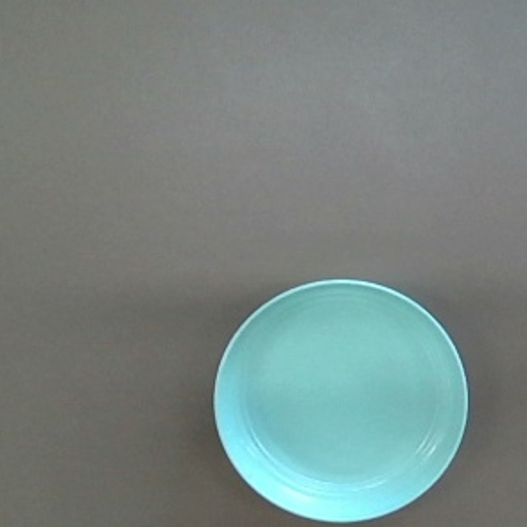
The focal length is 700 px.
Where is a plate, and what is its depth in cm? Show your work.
Position in the image: (339, 389)
Edge pixels: (214, 400), (466, 400)
Size in pixels = 466 - 214 = 252 px
True size ≈ 19.7 cm
Depth = focal length · true size / size in pixels = 700 · 19.7 / 252 = 54.7 cm
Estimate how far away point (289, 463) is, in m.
0.572
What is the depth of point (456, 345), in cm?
56.0
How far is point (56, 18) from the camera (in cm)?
51.5
